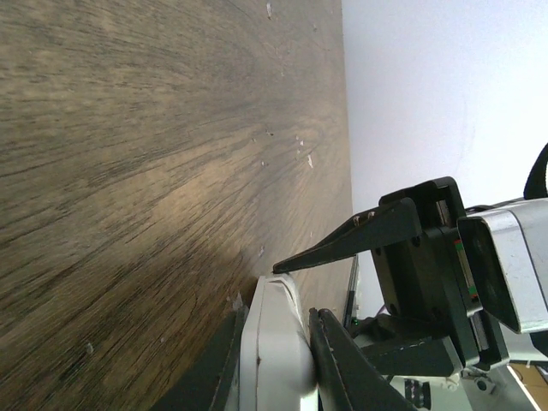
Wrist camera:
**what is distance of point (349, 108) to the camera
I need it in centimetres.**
73.5 centimetres

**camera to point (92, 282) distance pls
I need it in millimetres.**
82 millimetres

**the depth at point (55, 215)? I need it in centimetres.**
7.3 centimetres

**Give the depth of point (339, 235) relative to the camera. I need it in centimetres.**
18.6 centimetres

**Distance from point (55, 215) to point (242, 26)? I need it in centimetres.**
14.7 centimetres

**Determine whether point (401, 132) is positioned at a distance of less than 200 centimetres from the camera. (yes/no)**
yes

